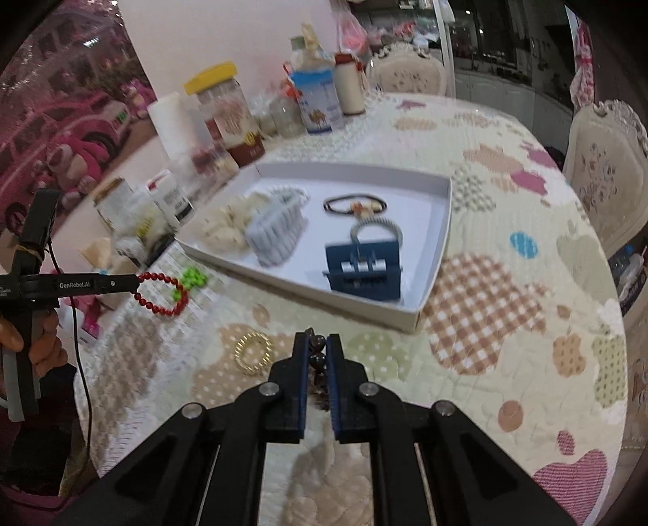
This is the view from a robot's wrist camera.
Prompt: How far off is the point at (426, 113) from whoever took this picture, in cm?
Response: Approximately 52.6 cm.

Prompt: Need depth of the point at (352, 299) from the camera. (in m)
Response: 0.192 m.

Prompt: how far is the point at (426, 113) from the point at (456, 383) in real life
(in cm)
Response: Somewhere around 68.3 cm.

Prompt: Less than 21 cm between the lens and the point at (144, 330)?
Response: No

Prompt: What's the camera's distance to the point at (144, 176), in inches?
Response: Its depth is about 17.0 in.

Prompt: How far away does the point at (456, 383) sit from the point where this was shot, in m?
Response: Approximately 0.156 m.

